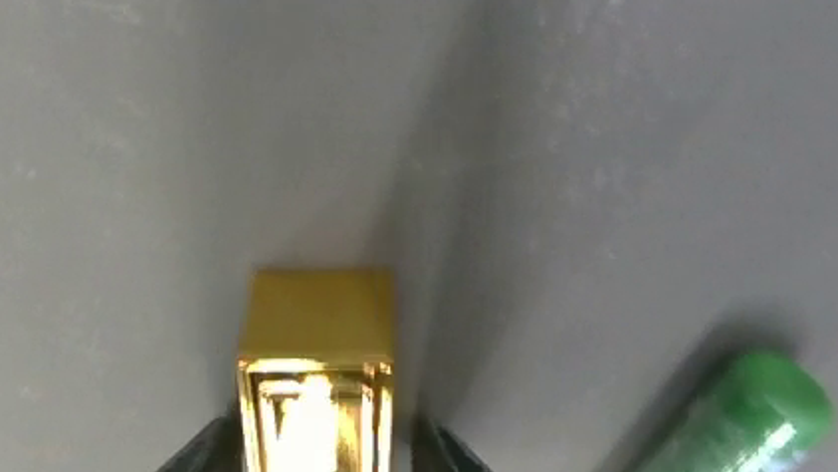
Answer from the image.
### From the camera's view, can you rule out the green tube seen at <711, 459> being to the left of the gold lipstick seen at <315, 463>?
yes

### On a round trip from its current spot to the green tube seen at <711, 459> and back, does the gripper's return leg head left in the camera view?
yes

